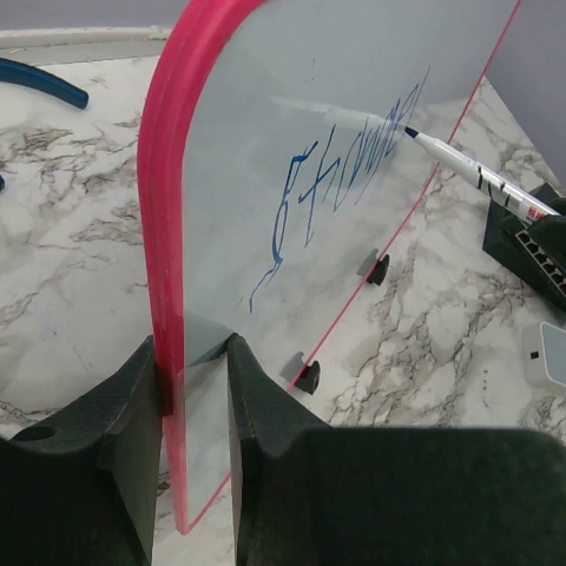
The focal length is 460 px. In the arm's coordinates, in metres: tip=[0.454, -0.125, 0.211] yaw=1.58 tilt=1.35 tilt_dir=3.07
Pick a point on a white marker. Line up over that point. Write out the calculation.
White marker: at (528, 209)
Where the gripper would land: (196, 347)
Error right in the image ≈ 0.150 m
Error up in the image ≈ 0.077 m
Image right, in the arm's axes = (cos(yaw), sin(yaw)) = (cos(1.58), sin(1.58)) = (-0.009, 1.000)
Image up, in the arm's axes = (-sin(yaw), cos(yaw)) = (-1.000, -0.009)
Move = error right × image right + error up × image up = 0.150 × (-0.009, 1.000) + 0.077 × (-1.000, -0.009) = (-0.078, 0.149) m
New position = tip + move = (0.454, -0.125) + (-0.078, 0.149) = (0.376, 0.024) m
Distance to move = √((-0.078)² + 0.149²) = 0.168 m
Lined up before moving (within 0.02 m)? 0.168 ≥ 0.02, so no
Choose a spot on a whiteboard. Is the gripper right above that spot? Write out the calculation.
Whiteboard: at (280, 173)
Where the gripper would land: (196, 347)
Error right in the image ≈ 0.000 m
Error up in the image ≈ 0.024 m
Image right, in the arm's axes = (cos(yaw), sin(yaw)) = (cos(1.58), sin(1.58)) = (-0.009, 1.000)
Image up, in the arm's axes = (-sin(yaw), cos(yaw)) = (-1.000, -0.009)
Move = error right × image right + error up × image up = 0.000 × (-0.009, 1.000) + 0.024 × (-1.000, -0.009) = (-0.024, 0.000) m
New position = tip + move = (0.454, -0.125) + (-0.024, 0.000) = (0.430, -0.125) m
Distance to move = √((-0.024)² + 0.000²) = 0.024 m
Lined up (within 0.02 m)? 0.024 ≥ 0.02, so no
